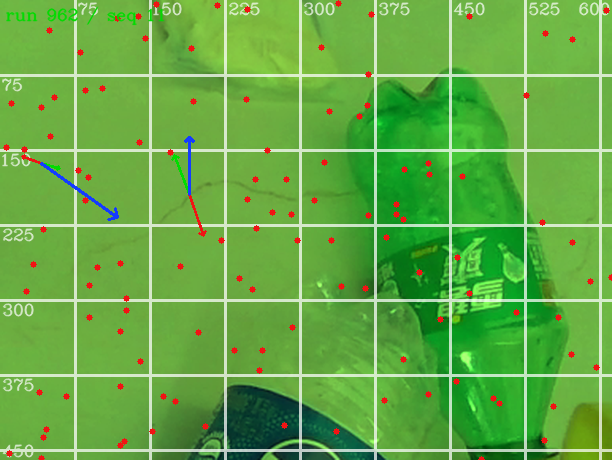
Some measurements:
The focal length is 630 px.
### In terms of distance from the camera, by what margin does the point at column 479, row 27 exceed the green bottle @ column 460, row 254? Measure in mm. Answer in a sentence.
The depth of the point at column 479, row 27 minus the depth of the green bottle @ column 460, row 254 comes out to 147 mm.

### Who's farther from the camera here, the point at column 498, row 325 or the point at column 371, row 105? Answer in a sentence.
Checking the point at column 498, row 325 against the point at column 371, row 105, the farther from the camera turns out to be the point at column 371, row 105.

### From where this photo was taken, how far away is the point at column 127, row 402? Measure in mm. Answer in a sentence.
The distance between the lens and the point at column 127, row 402 is 195 mm.

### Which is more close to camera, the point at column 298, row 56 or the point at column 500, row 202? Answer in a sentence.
Between the point at column 298, row 56 and the point at column 500, row 202, the lens is nearest to the point at column 500, row 202.

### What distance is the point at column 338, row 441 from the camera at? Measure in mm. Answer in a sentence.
Along the camera's viewing axis, the point at column 338, row 441 is 165 mm out.

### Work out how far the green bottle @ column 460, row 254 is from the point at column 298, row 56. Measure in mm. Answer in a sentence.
The estimated distance from the point at column 298, row 56 to the green bottle @ column 460, row 254 is 113 mm.

